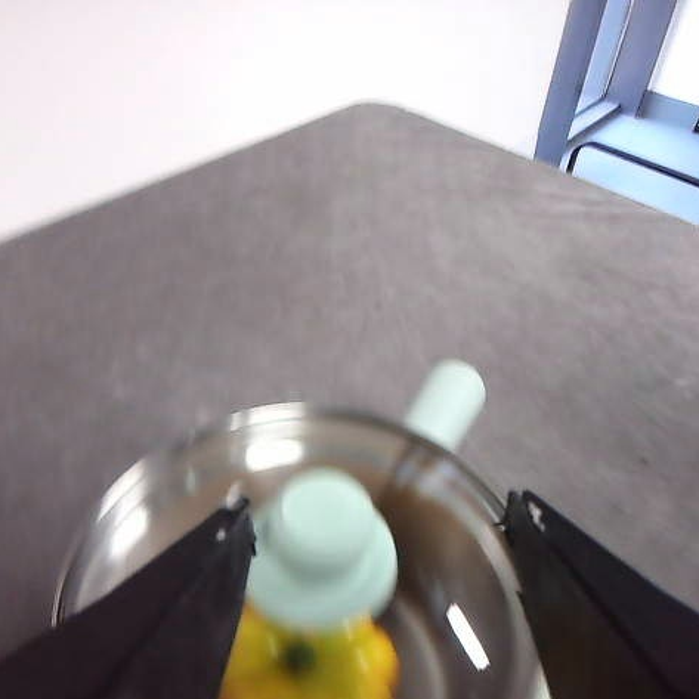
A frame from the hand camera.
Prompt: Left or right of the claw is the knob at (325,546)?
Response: left

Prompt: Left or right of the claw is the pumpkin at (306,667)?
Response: left

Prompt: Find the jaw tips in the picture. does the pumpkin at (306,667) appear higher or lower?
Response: lower

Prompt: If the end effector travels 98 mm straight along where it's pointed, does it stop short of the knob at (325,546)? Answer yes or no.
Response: no

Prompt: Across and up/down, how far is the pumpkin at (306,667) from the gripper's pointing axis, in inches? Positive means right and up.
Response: [-1.1, -4.5]

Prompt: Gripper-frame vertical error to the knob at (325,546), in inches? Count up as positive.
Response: -1.9

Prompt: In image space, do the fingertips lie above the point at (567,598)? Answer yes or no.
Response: yes

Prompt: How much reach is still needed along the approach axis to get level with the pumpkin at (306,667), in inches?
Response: 3.1

